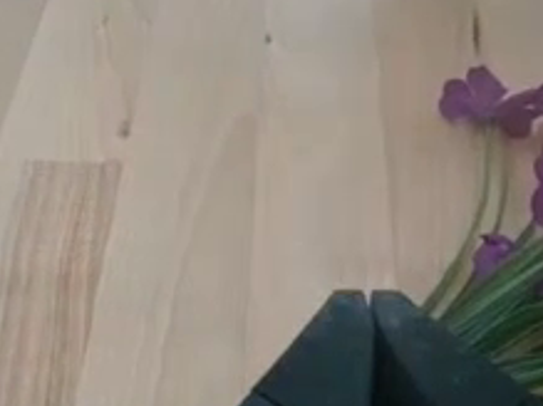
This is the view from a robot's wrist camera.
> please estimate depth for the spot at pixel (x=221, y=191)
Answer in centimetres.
Somewhere near 27.7 cm.
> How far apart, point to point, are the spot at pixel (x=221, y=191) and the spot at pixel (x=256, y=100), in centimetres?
Roughly 4.8 cm.
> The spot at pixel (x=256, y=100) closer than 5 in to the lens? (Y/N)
N
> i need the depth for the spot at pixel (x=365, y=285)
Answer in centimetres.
Estimated at 25.2 cm.
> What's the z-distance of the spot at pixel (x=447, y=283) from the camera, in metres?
Estimated at 0.252 m.
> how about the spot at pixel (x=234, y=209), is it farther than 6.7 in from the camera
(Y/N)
Y
